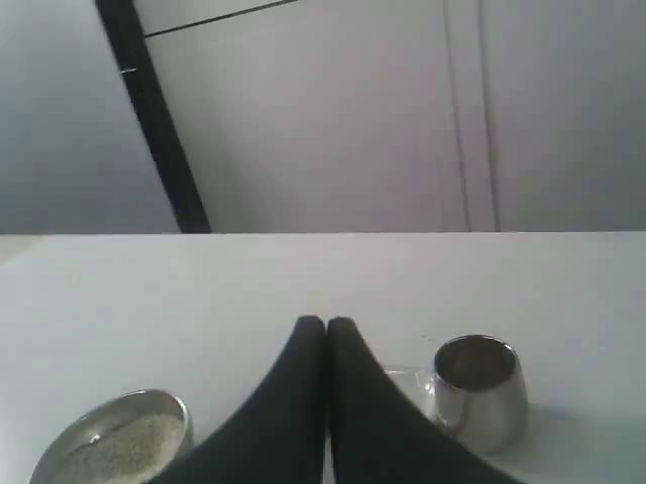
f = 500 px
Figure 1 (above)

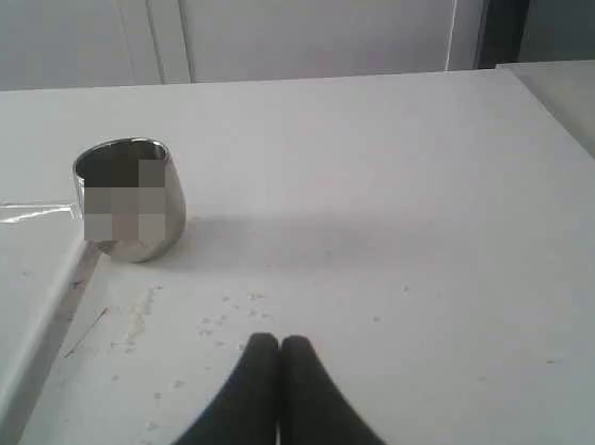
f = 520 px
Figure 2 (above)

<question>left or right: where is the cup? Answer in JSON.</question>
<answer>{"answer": "left"}</answer>
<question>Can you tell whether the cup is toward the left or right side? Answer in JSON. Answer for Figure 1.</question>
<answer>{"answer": "right"}</answer>
